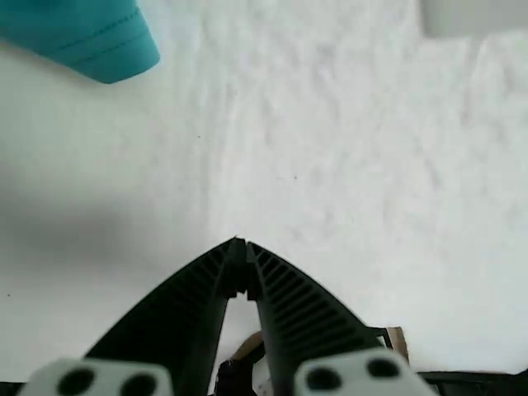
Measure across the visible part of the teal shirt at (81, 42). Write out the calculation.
Actual size: about 5.3 cm
Opposite edges: (9, 42), (153, 42)
Size in the image = 153 - 9 = 144 px
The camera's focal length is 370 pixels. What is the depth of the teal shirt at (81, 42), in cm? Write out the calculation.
Depth = focal length * actual size / size in the image = 370 * 5.3 / 144 = 13.6 cm
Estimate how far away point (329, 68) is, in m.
0.167
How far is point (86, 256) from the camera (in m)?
0.218
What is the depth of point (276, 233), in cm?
21.5
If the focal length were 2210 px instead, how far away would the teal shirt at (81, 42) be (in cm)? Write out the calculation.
Depth = focal length * actual size / size in the image = 2210 * 5.3 / 144 = 81.3 cm
